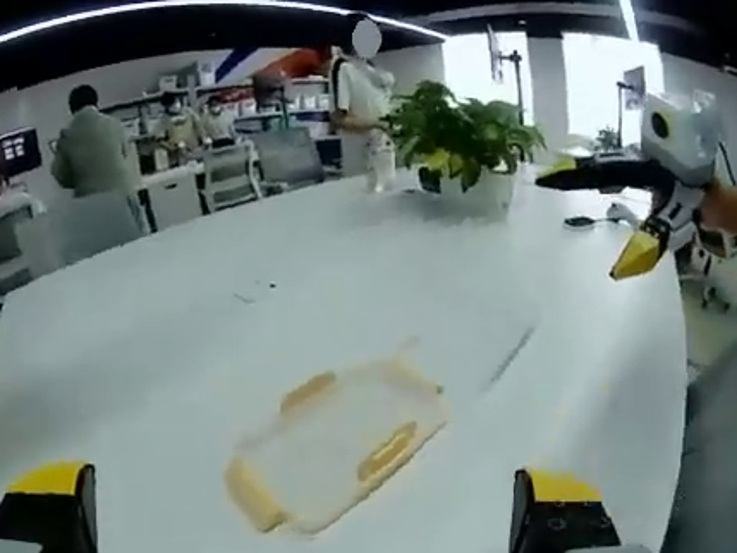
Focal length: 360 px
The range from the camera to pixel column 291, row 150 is 259 cm.
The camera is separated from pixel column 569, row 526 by 7 cm.
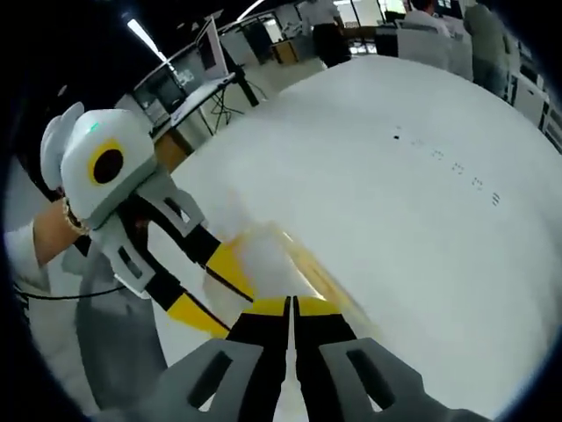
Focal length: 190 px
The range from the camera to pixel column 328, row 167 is 30 cm.
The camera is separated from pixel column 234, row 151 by 45 cm.
